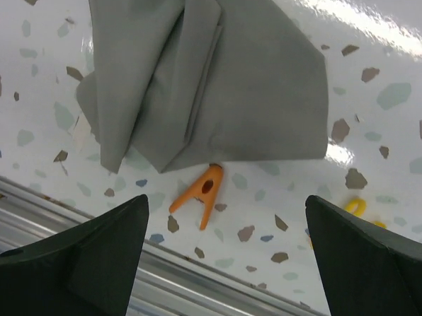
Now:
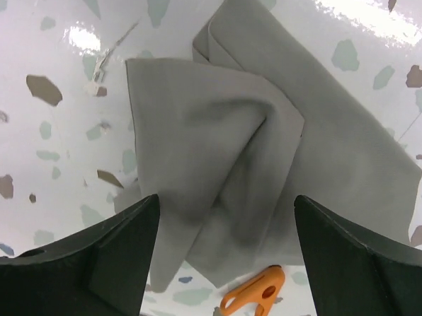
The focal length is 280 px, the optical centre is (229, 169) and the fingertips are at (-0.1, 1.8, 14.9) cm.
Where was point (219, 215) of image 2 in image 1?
[155, 95]
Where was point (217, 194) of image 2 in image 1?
[150, 76]
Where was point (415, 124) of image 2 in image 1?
[315, 14]
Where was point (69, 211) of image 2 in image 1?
[45, 109]
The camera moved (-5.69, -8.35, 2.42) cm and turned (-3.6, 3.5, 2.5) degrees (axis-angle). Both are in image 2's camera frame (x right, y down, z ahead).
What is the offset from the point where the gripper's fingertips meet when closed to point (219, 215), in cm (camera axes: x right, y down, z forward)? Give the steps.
Same point in image 1: (155, 95)
Lens distortion: small
Corrected for the turn = (155, 95) rotated by (3.6, -3.5, -2.5) degrees = (131, 78)
Disparity in y = 78 − 215 = -137 px
Pixels from centre = 78 − 169 = -91 px
Depth = (focal length × move down − pixels from centre × move ahead) / disparity = (280 × (-8.35) − (-91) × 2.42) / (-137) = (-2338 − (-220.22)) / (-137) = -2117.78 / (-137) = 15.5 cm
Right of the camera = (x − centre x) × depth / focal length = (219 − 229) × 15.5 / 280 = -0.6 cm
Down from the camera = (y − centre y) × depth / focal length = (215 − 169) × 15.5 / 280 = 2.5 cm
Offset = (right, down, depth) − fingertips = (-0.6, 2.5, 15.5) − (-0.1, 1.8, 14.9) = (-0.5, 0.7, 0.6) cm
Between the fingers? yes
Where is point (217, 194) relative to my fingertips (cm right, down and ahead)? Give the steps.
Same point in image 1: (150, 76)
Lens distortion: small
Corrected for the turn = (150, 76) rotated by (3.6, -3.5, -2.5) degrees = (125, 58)
Disparity in y = 58 − 194 = -136 px
Pixels from centre = 58 − 169 = -111 px
Depth = (focal length × move down − pixels from centre × move ahead) / disparity = (280 × (-8.35) − (-111) × 2.42) / (-136) = (-2338 − (-268.62)) / (-136) = -2069.38 / (-136) = 15.2 cm
Right of the camera = (x − centre x) × depth / focal length = (217 − 229) × 15.2 / 280 = -0.7 cm
Down from the camera = (y − centre y) × depth / focal length = (194 − 169) × 15.2 / 280 = 1.4 cm
Offset = (right, down, depth) − fingertips = (-0.7, 1.4, 15.2) − (-0.1, 1.8, 14.9) = (-0.6, -0.4, 0.3) cm
Between the fingers? yes
